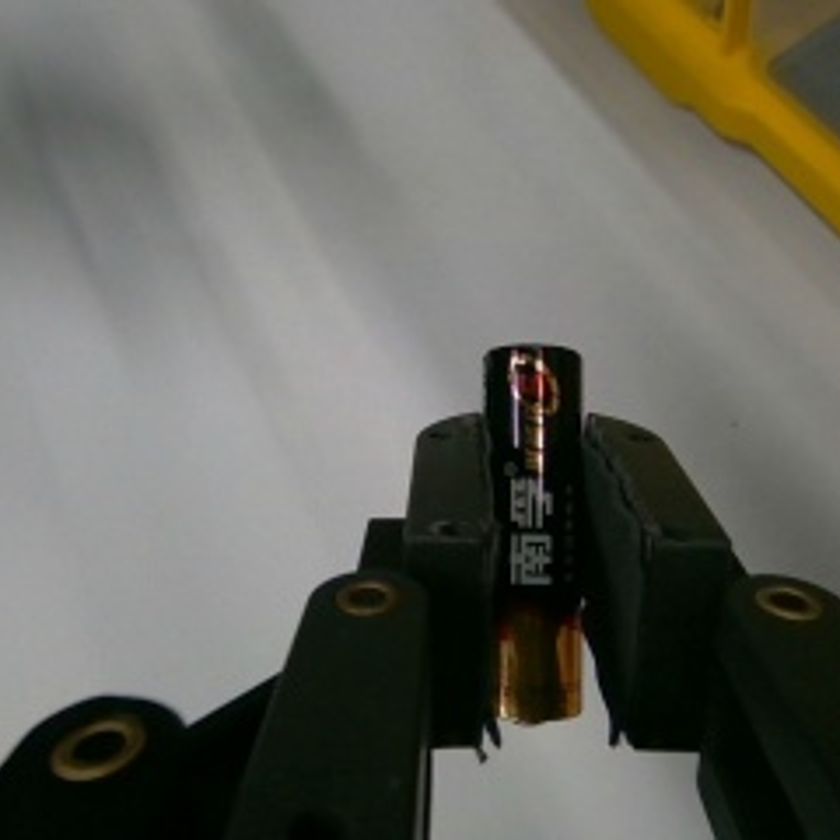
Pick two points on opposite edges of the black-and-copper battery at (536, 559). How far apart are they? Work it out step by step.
Real span ~ 4.9 cm
Edge pixels: (531, 347), (540, 721)
Span in pixels = sqrt((540 - 531)**2 + (721 - 347)**2) = 374 px
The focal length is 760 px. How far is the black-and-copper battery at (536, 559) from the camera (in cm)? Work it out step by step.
Distance = focal length * real span / span in pixels = 760 * 4.9 / 374 = 10.0 cm
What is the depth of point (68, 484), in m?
0.257
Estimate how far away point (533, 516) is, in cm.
9.8
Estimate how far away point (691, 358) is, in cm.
22.1
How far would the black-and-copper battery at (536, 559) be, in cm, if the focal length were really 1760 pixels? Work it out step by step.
Distance = focal length * real span / span in pixels = 1760 * 4.9 / 374 = 23.1 cm
